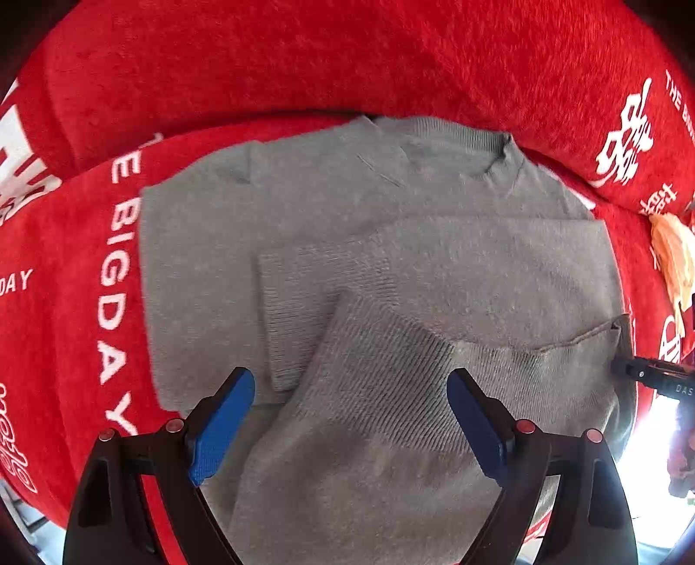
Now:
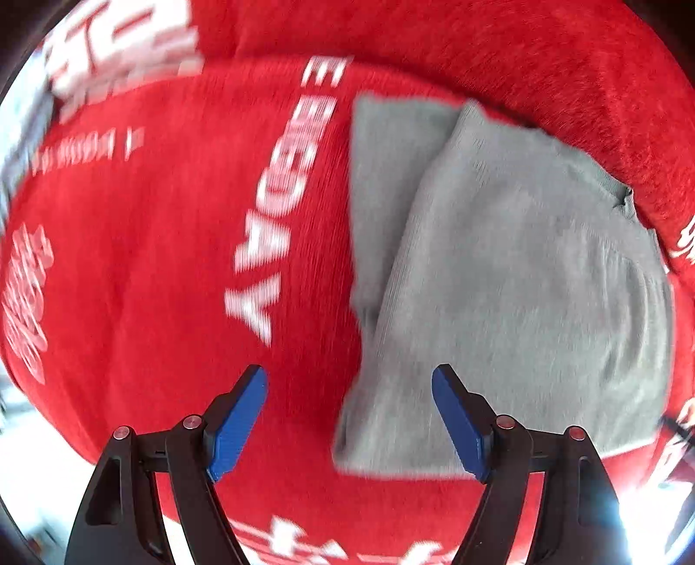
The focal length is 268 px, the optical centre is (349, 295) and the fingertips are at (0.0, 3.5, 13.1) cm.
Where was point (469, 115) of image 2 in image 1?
[256, 149]
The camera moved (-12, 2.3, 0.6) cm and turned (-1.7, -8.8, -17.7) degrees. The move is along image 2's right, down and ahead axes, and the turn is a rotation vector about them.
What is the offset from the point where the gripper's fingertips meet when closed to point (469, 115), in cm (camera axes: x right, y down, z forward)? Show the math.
Same point in image 1: (256, 149)
Lens distortion: too large to triangulate
Depth ~ 17.2 cm
Right of the camera ~ 10.2 cm
Down from the camera ~ -15.2 cm
Offset = (right, down, depth) - fingertips = (10.2, -15.2, 17.2) - (0.0, 3.5, 13.1) = (10.2, -18.7, 4.1) cm
Between the fingers? no
